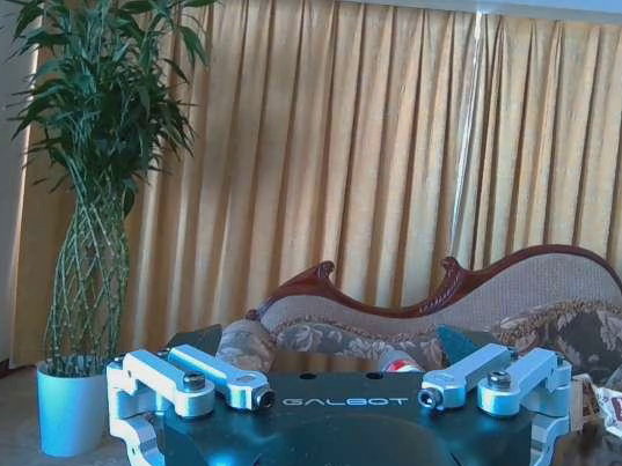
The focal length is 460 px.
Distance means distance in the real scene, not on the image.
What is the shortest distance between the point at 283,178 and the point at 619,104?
1.970 meters

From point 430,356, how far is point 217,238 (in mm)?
1400

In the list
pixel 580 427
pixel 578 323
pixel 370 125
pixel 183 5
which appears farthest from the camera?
pixel 370 125

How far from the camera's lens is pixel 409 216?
8.575 feet

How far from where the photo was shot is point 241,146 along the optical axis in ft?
8.631

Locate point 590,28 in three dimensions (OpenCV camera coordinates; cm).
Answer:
(160.4, -117.9, 259.9)

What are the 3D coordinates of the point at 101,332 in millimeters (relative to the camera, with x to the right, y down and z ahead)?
(-922, 438, 1994)

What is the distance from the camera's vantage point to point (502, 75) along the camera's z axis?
8.554 feet

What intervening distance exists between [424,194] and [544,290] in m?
0.850

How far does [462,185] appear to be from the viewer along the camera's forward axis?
2.595m

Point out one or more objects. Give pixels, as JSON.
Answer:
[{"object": "bottle", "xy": [399, 362]}, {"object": "carton", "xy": [578, 404]}]

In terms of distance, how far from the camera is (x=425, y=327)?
198.6 centimetres

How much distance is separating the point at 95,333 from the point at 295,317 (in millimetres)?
912

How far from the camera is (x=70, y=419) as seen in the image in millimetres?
1877

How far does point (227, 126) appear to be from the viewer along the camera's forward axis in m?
2.628

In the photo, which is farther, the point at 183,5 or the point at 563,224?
the point at 563,224

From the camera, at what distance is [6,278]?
2.577 meters

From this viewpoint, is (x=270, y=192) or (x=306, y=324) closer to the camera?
(x=306, y=324)
